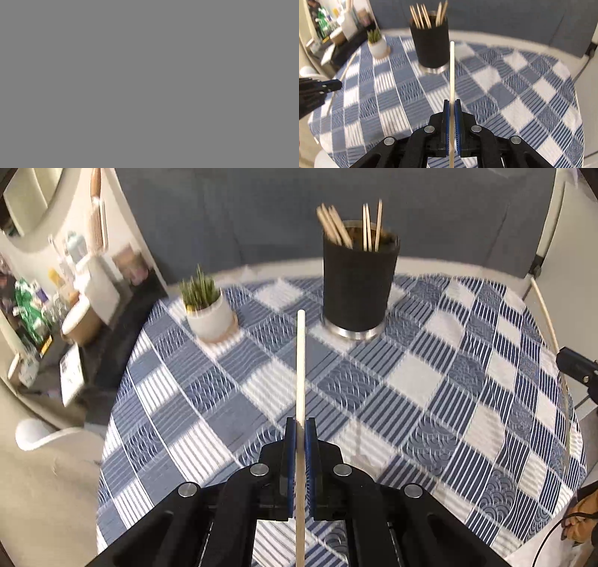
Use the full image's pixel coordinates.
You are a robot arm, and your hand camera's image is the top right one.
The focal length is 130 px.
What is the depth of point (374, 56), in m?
0.48
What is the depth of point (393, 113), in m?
0.32
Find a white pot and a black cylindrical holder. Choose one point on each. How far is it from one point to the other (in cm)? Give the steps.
White pot: pixel (377, 45), depth ~ 43.5 cm
Black cylindrical holder: pixel (431, 45), depth ~ 33.8 cm
Offset across the image ~ 22.7 cm
Depth offset = 43.5 - 33.8 = 9.7 cm
Straight-line distance = sqrt(offset across the image**2 + depth offset**2) = sqrt(22.7**2 + 9.7**2) = 24.7 cm
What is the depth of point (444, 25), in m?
0.32
